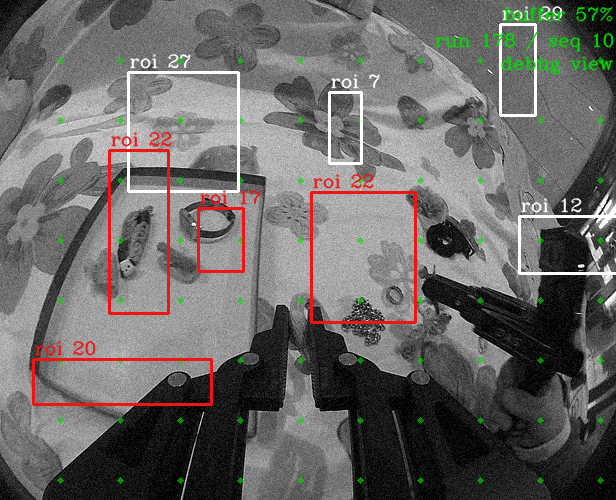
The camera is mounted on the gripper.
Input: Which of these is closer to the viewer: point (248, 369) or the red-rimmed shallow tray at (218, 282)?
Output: point (248, 369)
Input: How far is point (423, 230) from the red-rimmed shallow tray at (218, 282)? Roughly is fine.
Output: 13 inches
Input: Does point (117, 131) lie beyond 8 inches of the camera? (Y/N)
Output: Y
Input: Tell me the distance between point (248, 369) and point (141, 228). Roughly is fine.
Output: 9 inches
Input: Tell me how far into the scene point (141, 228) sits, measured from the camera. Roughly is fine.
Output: 9 inches
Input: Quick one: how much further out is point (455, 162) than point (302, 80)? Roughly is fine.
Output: 5 inches
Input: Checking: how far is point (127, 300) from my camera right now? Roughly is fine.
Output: 7 inches
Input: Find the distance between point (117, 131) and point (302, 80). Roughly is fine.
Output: 15 inches
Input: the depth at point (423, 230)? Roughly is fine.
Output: 14 inches
